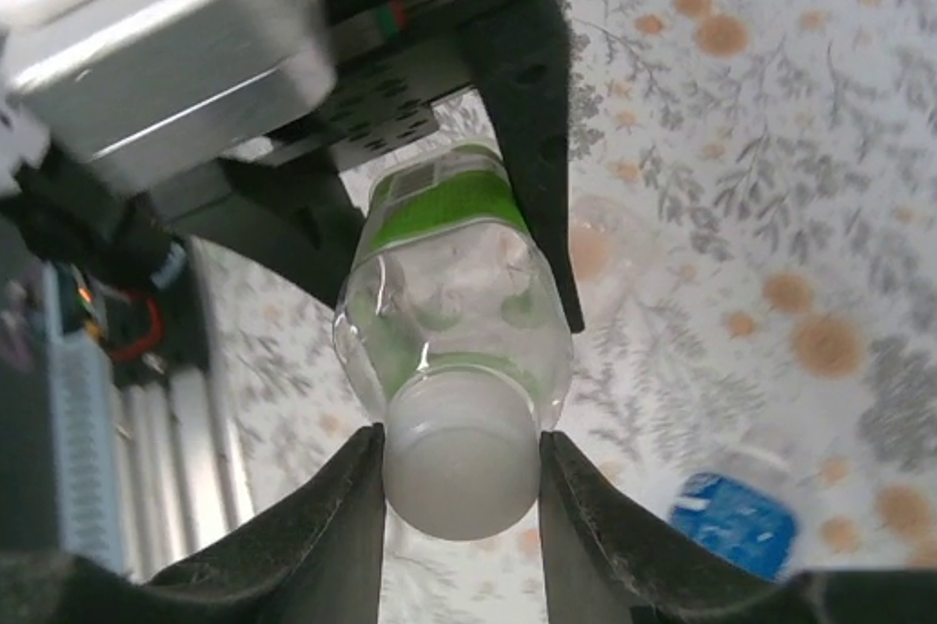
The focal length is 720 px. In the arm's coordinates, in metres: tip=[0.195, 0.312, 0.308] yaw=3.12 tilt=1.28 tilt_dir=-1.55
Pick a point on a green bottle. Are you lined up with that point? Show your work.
Green bottle: pixel (449, 292)
Spot straight below the gripper: (465, 444)
Error right in the picture ~ -0.005 m
Error up in the picture ~ 0.040 m
Picture right, in the arm's axes = (cos(yaw), sin(yaw)) = (cos(3.12), sin(3.12)) = (-1.000, 0.022)
Picture up, in the arm's axes = (-sin(yaw), cos(yaw)) = (-0.022, -1.000)
Move = error right * picture right + error up * picture up = -0.005 * (-1.000, 0.022) + 0.040 * (-0.022, -1.000) = (0.004, -0.040) m
Target = tip + move = (0.195, 0.312) + (0.004, -0.040) = (0.199, 0.272) m
Length of the move = sqrt(0.004**2 + (-0.040)**2) = 0.040 m
Lined up (within 0.02 m)? 0.040 >= 0.02, so no
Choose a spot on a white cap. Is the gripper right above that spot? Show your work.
White cap: pixel (462, 479)
Spot straight below the gripper: (465, 444)
Error right in the picture ~ 0.000 m
Error up in the picture ~ -0.008 m
Picture right, in the arm's axes = (cos(yaw), sin(yaw)) = (cos(3.12), sin(3.12)) = (-1.000, 0.022)
Picture up, in the arm's axes = (-sin(yaw), cos(yaw)) = (-0.022, -1.000)
Move = error right * picture right + error up * picture up = 0.000 * (-1.000, 0.022) + (-0.008) * (-0.022, -1.000) = (0.000, 0.008) m
Target = tip + move = (0.195, 0.312) + (0.000, 0.008) = (0.195, 0.320) m
Length of the move = sqrt(0.000**2 + 0.008**2) = 0.008 m
Lined up (within 0.02 m)? 0.008 < 0.02, so yes
